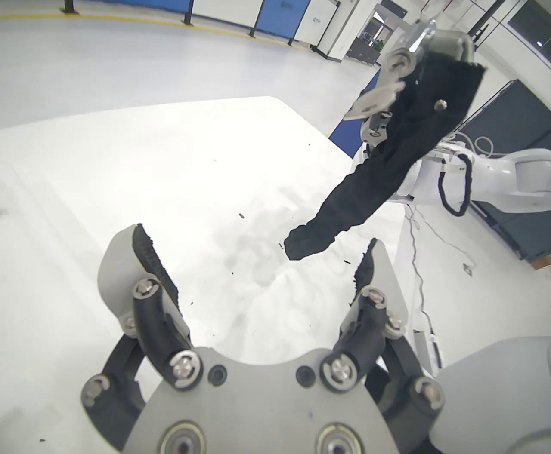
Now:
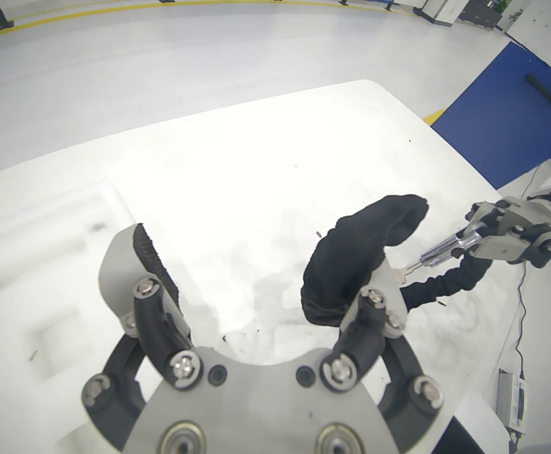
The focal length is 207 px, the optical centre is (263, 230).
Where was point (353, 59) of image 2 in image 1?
[262, 85]
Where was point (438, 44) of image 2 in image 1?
[330, 76]
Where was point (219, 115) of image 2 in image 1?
[134, 114]
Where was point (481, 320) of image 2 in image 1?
hidden
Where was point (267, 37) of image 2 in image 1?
[180, 57]
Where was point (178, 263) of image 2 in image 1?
[97, 253]
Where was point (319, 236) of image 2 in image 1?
[243, 219]
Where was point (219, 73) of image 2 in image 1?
[131, 87]
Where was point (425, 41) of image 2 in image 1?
[320, 74]
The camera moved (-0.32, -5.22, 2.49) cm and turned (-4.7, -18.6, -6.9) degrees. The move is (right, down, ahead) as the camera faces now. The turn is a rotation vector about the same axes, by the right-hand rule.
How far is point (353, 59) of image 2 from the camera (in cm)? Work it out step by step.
In image 1: (262, 85)
Lens distortion: too large to triangulate
Depth ≈ 205.4 cm
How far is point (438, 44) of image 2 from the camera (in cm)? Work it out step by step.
In image 1: (330, 76)
Lens distortion: too large to triangulate
Depth ≈ 308.4 cm
